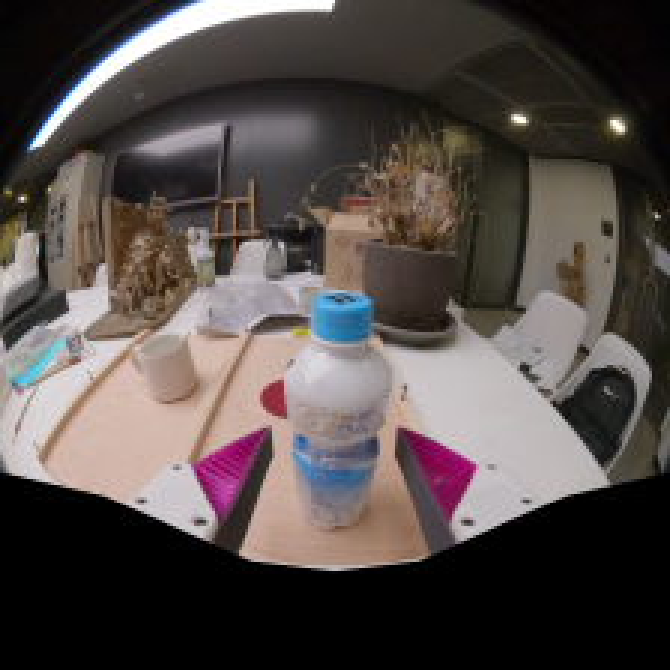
For this image, determine the depth of point <515, 210>.
8.9 feet
Determine whether point <207, 189> or point <225, 378> is closer to the camera.
Point <225, 378>
Kindly provide the distance between point <225, 378> and point <480, 139>.
12.5 feet
the depth at point <480, 139>?
7.4 feet
What distance is point <222, 354> from the camera at?
1.5 feet
